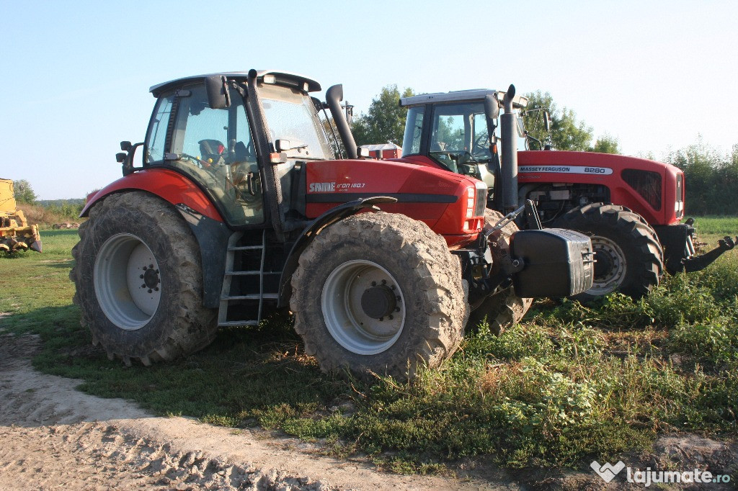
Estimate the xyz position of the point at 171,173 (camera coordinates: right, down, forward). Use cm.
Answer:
(-190, -70, 629)

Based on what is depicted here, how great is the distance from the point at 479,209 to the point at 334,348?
1893 mm

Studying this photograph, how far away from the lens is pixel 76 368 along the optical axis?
6.01 m

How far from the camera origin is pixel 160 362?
6.09 metres

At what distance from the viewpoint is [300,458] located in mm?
3943

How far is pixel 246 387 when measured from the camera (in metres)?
5.16

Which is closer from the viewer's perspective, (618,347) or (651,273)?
(618,347)

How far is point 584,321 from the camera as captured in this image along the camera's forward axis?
7.07 meters

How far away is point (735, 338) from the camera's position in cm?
549

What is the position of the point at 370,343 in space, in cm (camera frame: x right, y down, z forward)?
(1, 78, 523)

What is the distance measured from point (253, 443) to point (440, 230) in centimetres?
243

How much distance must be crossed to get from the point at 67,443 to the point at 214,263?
1.99 metres

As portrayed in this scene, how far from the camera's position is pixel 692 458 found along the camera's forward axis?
3613 mm

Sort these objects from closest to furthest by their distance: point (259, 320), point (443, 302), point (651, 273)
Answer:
point (443, 302)
point (259, 320)
point (651, 273)

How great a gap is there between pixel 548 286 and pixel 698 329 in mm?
1640

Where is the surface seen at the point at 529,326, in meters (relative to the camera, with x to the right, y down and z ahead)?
(1.65, 0.83, 6.71)

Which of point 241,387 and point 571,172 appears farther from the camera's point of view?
point 571,172

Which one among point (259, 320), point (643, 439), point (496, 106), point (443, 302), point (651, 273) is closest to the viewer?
point (643, 439)

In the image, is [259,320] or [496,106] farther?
[496,106]

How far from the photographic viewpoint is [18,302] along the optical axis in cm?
984

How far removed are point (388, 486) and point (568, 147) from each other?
3176 cm

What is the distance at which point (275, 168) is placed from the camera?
19.5 ft

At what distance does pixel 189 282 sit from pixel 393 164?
2.08 meters
